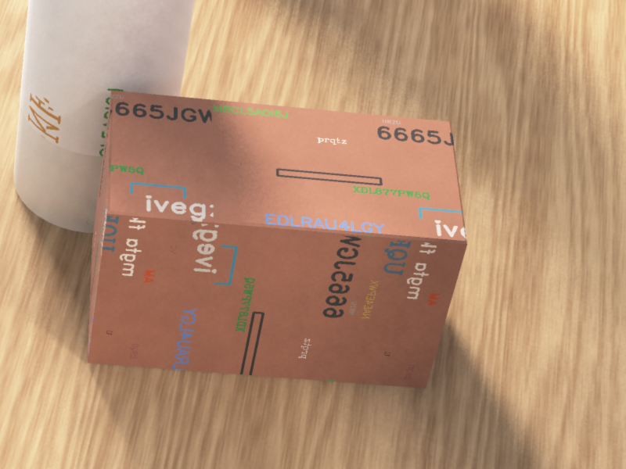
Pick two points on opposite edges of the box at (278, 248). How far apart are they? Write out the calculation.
Physical span ~ 9.9 cm
Opposite edges: (267, 376), (291, 107)
Span in pixels = sqrt((291 - 267)**2 + (376 - 107)**2) = 270 px
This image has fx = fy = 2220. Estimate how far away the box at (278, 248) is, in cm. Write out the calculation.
Depth = focal length * physical span / span in pixels = 2220 * 9.9 / 270 = 81.4 cm
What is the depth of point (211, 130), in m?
0.791
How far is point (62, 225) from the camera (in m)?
0.852
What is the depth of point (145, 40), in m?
0.792
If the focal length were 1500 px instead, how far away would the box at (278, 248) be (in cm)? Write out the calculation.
Depth = focal length * physical span / span in pixels = 1500 * 9.9 / 270 = 55.0 cm
